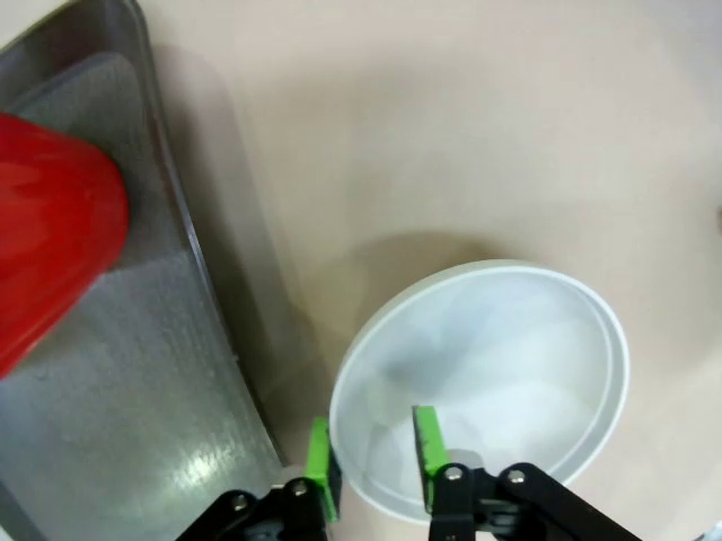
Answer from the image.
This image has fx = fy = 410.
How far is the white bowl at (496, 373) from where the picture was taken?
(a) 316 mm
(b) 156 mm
(b) 156 mm
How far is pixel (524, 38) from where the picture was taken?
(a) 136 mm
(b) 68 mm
(a) 136 mm
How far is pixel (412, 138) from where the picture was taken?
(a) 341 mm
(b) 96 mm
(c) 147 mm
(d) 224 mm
(c) 147 mm
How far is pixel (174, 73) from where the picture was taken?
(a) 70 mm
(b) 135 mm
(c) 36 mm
(b) 135 mm
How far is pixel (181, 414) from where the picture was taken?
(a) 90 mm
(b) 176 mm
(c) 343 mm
(b) 176 mm
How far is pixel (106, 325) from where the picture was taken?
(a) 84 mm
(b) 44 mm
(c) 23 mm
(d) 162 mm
(d) 162 mm
